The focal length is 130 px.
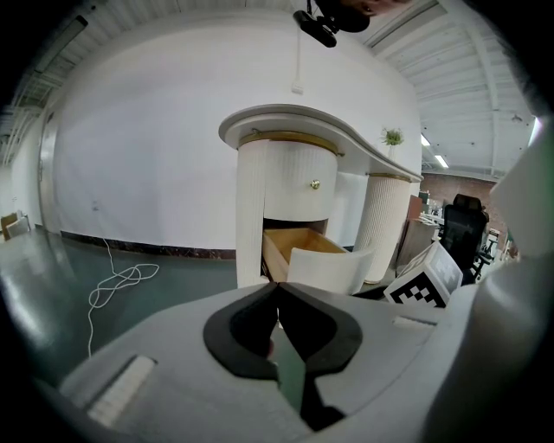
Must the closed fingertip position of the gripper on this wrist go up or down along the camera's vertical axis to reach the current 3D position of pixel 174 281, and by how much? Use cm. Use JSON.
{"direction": "down", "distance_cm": 31.8}

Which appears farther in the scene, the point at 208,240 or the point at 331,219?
the point at 331,219

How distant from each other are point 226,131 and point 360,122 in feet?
3.90

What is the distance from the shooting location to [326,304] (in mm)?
70

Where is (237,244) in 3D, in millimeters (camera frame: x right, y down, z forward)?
(-148, 93, 499)

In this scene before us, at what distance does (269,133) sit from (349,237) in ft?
3.71

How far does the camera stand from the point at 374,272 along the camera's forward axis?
0.74 metres

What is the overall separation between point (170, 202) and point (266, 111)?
2.908 ft

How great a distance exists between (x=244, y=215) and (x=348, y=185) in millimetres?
924

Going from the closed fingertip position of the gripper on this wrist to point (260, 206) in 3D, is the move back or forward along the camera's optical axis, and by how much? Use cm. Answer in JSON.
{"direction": "forward", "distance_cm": 27.5}

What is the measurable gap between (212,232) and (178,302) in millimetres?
498

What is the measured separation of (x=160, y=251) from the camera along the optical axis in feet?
2.72

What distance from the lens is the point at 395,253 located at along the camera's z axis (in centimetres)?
129.3

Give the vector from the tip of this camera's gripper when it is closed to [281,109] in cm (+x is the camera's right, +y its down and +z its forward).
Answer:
(0.6, -29.7, 12.4)

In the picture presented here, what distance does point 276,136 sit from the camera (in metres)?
0.32

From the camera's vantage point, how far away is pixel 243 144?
39.0 cm

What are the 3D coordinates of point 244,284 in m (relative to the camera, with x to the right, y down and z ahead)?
(-0.129, 0.268, 0.513)

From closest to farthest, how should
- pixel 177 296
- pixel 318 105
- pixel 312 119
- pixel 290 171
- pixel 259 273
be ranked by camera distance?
pixel 312 119, pixel 290 171, pixel 259 273, pixel 177 296, pixel 318 105

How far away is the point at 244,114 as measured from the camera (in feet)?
0.86

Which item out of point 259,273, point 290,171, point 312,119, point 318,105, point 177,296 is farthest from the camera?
point 318,105

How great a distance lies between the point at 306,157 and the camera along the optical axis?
333 mm

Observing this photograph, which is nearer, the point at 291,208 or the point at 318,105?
the point at 291,208

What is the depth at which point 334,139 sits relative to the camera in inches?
12.78

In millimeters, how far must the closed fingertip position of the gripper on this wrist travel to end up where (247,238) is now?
346

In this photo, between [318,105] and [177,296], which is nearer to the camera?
[177,296]

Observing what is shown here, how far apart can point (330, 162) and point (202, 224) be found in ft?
2.83

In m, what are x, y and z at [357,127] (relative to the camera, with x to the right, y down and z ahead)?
(0.712, -0.806, 0.870)
